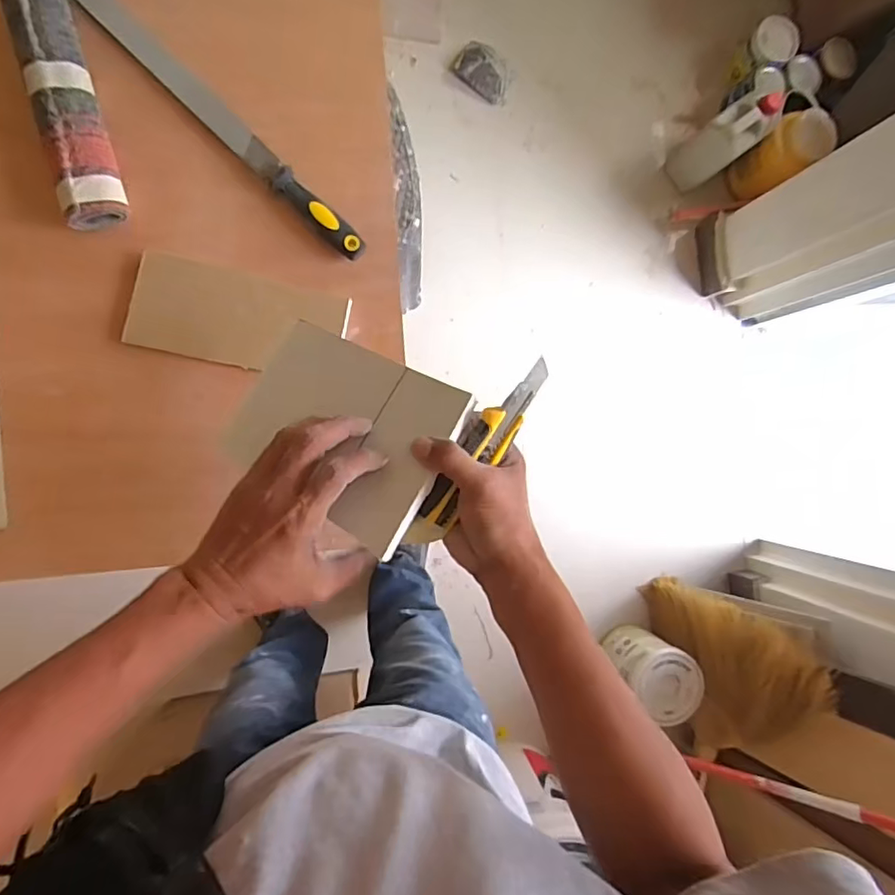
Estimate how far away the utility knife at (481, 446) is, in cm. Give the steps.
Edge pixels: (538, 359), (427, 544)
Actual size across the line of sight ≈ 16.6 cm
Size in pixels = sqrt((538 - 427)^2 + (544 - 359)^2) = 216 px
Focal length ≈ 550 px
Distance from the camera = focal length * actual size / size in pixels = 550 * 16.6 / 216 = 42.3 cm
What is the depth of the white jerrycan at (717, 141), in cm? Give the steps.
Edge pixels: (670, 179), (785, 92)
Actual size across the line of sight ≈ 36.5 cm
Size in pixels = sqrt((785 - 670)^2 + (179 - 92)^2) = 144 px
Distance from the camera = focal length * actual size / size in pixels = 550 * 36.5 / 144 = 139.4 cm
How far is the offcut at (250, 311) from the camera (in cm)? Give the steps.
Edge pixels: (132, 288), (345, 337)
Actual size across the line of sight ≈ 22.6 cm
Size in pixels = sqrt((345 - 132)^2 + (337 - 288)^2) = 219 px
Distance from the camera = focal length * actual size / size in pixels = 550 * 22.6 / 219 = 56.8 cm
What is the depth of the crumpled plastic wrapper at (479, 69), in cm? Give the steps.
Edge pixels: (454, 57), (505, 99)
Actual size across the line of sight ≈ 16.9 cm
Size in pixels = sqrt((505 - 454)^2 + (99 - 57)^2) = 66 px
Distance from the camera = focal length * actual size / size in pixels = 550 * 16.9 / 66 = 140.8 cm
